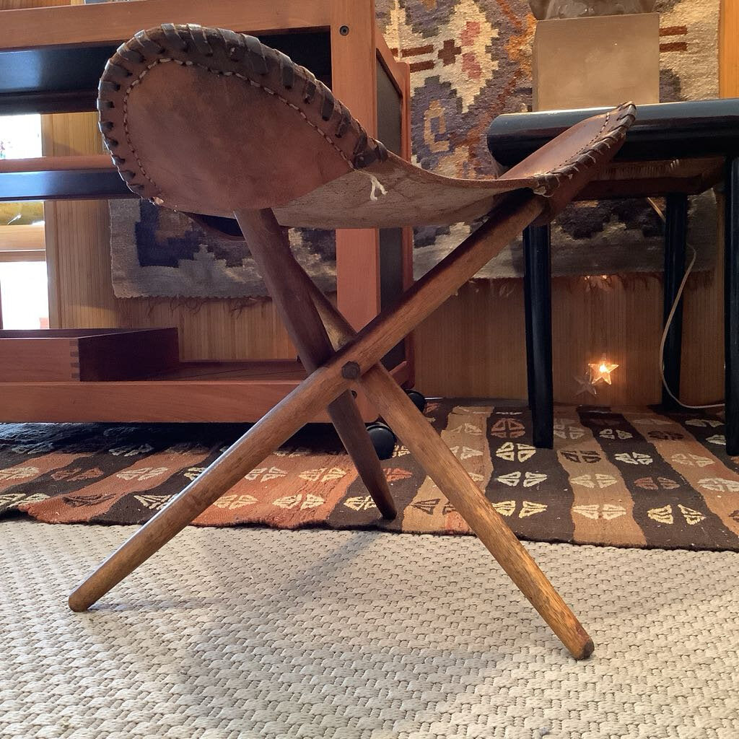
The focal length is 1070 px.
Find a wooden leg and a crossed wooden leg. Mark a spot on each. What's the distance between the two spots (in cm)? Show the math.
Wooden leg: at (309, 399), depth: about 86.6 cm
Crossed wooden leg: at (379, 395), depth: about 87.2 cm
Offset across the image: about 5.7 cm
Depth offset = 87.2 - 86.6 = 0.6 cm
Distance = sqrt(offset across the image^2 + depth offset^2) = sqrt(5.7^2 + 0.6^2) = 5.7 cm
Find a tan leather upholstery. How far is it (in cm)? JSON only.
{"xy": [294, 143], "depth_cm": 75.2}
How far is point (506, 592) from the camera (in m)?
0.902
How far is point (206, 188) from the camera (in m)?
0.783
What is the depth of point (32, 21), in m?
1.281
